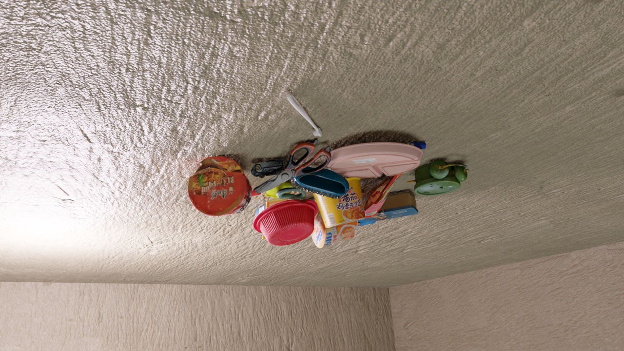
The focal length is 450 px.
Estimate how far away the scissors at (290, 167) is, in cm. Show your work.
Edges: (256, 176), (328, 148)
True size parallel to the image plane ≈ 17.5 cm
Size in pixels = √((328 − 256)² + (176 − 148)²) = 77 px
Depth = focal length × true size / size in pixels = 450 × 17.5 / 77 = 102.3 cm
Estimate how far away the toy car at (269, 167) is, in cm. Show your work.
Edges: (251, 172), (288, 163)
True size parallel to the image plane ≈ 9.0 cm
Size in pixels = √((288 − 251)² + (172 − 163)²) = 38 px
Depth = focal length × true size / size in pixels = 450 × 9.0 / 38 = 106.6 cm
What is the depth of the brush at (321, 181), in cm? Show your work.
Edges: (294, 177), (347, 191)
True size parallel to the image plane ≈ 13.2 cm
Size in pixels = √((347 − 294)² + (191 − 177)²) = 55 px
Depth = focal length × true size / size in pixels = 450 × 13.2 / 55 = 108.0 cm
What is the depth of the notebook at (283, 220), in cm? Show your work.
Edges: (260, 223), (314, 223)
True size parallel to the image plane ≈ 16.1 cm
Size in pixels = 314 − 260 = 54 px
Depth = focal length × true size / size in pixels = 450 × 16.1 / 54 = 134.2 cm
